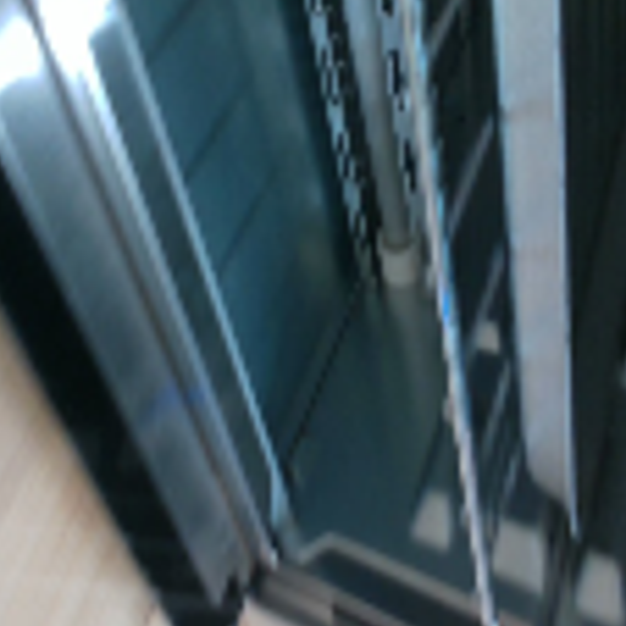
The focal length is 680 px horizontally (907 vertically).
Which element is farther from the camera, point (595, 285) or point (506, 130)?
point (595, 285)

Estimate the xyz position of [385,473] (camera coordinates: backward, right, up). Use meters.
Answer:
(-0.204, 0.022, -0.036)

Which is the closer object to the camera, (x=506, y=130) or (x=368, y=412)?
(x=506, y=130)

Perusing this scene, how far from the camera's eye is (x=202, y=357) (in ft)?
0.541

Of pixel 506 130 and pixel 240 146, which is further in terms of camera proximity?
pixel 240 146

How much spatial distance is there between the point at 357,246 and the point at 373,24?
0.207 ft

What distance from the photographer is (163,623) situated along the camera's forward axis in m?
0.206

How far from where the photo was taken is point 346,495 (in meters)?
0.204

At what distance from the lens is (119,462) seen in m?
0.156

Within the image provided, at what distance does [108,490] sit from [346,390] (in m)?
0.090

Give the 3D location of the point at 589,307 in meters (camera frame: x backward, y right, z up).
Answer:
(-0.202, 0.082, 0.001)

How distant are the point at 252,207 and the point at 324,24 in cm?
4.7

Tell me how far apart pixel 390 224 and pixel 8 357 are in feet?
0.417

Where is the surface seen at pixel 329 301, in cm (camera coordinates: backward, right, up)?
(-23.4, 0.6, 0.3)

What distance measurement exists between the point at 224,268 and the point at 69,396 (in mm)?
50

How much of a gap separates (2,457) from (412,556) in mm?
106

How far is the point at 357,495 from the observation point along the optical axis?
203 mm

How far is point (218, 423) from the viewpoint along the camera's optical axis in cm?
17.5

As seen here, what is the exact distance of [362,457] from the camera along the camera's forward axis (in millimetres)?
209

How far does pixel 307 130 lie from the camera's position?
0.689ft

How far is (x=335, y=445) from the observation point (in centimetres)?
21.4
